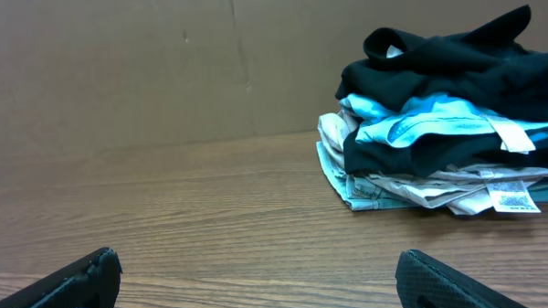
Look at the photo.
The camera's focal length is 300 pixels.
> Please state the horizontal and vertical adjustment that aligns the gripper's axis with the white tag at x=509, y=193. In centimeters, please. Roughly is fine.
Right 26 centimeters / down 9 centimeters
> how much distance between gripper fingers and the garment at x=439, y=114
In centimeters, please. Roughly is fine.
29 centimeters
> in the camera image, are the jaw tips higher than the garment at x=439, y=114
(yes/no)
No
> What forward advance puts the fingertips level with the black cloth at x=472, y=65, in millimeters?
242 millimeters
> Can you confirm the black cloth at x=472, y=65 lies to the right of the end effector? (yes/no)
Yes
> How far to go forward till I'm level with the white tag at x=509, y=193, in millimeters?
187 millimeters
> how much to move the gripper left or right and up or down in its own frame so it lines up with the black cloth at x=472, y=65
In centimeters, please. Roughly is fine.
Right 22 centimeters / up 3 centimeters
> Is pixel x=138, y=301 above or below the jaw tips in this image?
Below
